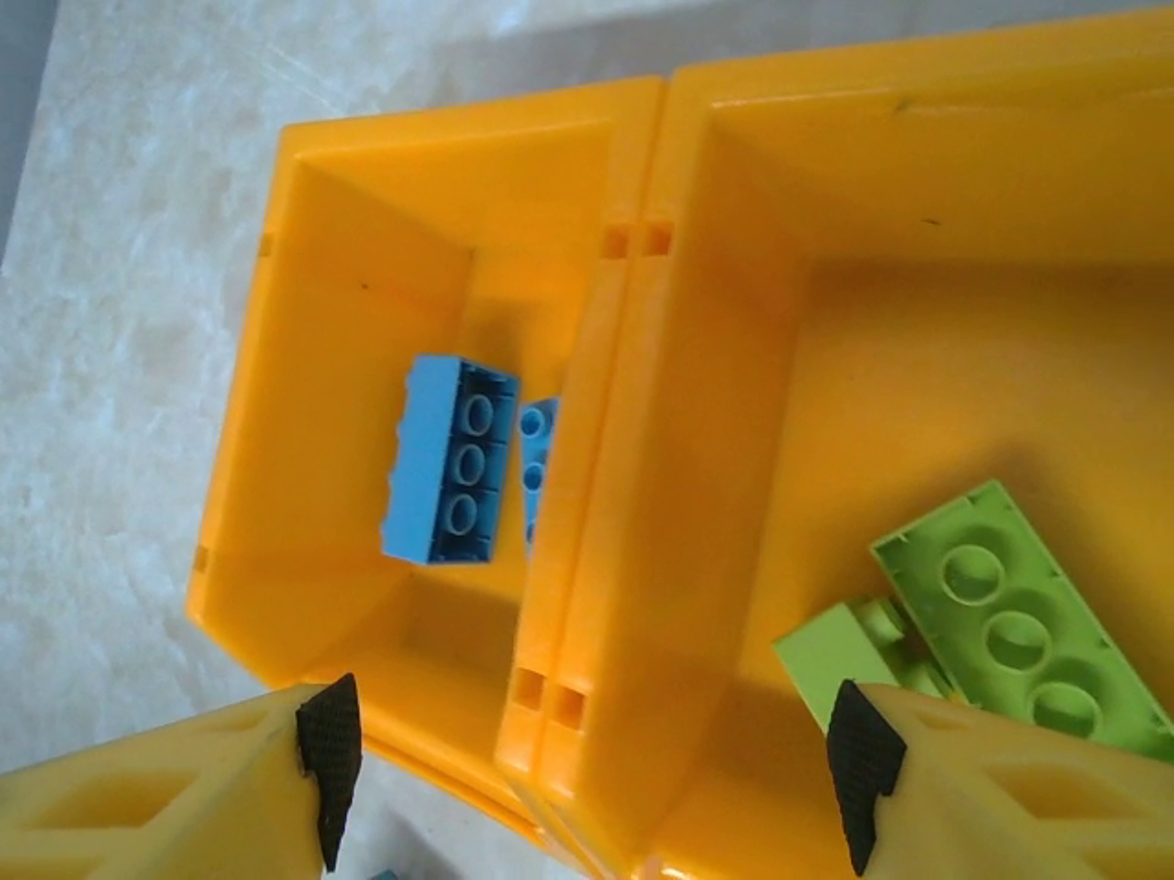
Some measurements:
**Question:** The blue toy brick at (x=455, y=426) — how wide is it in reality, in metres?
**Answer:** ~0.035 m

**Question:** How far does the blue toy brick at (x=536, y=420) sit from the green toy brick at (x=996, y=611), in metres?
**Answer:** ~0.128 m

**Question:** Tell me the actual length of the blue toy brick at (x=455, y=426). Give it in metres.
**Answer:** ~0.063 m

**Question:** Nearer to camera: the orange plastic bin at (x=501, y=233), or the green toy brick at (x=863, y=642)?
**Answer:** the green toy brick

